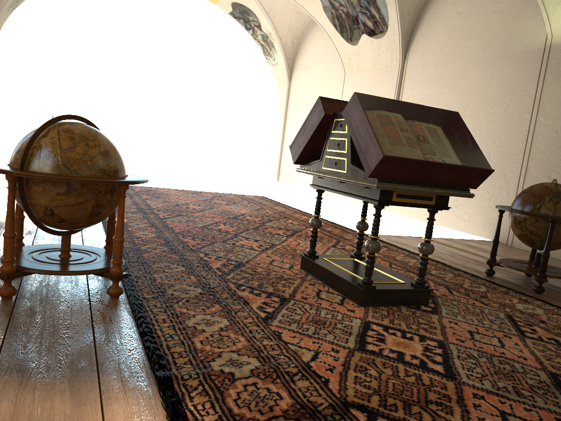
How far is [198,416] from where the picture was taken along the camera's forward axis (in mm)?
2390

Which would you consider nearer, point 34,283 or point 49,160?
point 49,160

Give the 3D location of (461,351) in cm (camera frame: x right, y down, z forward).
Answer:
(138, 100, 369)

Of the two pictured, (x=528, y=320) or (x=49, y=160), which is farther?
(x=528, y=320)

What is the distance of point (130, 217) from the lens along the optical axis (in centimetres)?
771

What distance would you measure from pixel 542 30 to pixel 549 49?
0.56 metres

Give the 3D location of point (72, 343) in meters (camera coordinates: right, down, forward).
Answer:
(-1.32, 0.78, 3.07)

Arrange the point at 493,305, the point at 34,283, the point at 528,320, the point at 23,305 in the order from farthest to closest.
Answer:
the point at 493,305 → the point at 528,320 → the point at 34,283 → the point at 23,305

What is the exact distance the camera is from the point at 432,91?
1267cm

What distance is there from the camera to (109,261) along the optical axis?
4.19m

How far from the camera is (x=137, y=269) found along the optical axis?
4818mm

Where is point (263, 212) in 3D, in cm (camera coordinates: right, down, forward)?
(-37, -17, 1031)

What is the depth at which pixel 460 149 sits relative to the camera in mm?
4500

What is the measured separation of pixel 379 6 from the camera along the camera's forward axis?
13480 mm

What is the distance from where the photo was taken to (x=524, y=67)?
33.3ft

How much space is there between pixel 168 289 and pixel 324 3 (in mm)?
13593

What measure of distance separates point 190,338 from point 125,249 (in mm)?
2574

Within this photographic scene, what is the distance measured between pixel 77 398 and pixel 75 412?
0.42 ft

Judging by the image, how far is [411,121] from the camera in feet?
14.7

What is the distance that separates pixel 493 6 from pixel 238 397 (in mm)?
11339

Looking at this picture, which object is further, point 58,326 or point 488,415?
point 58,326

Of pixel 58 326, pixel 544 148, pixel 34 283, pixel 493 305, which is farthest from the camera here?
pixel 544 148

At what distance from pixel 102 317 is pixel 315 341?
1570mm
